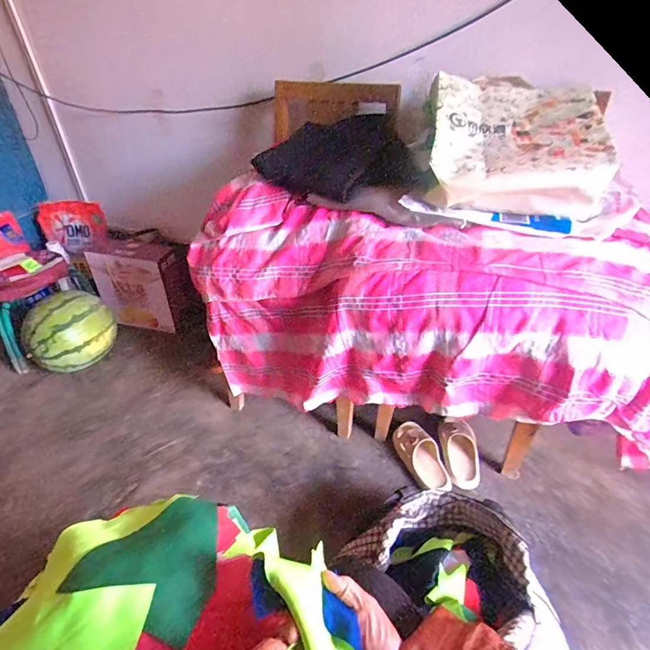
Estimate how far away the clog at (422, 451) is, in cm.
110.2
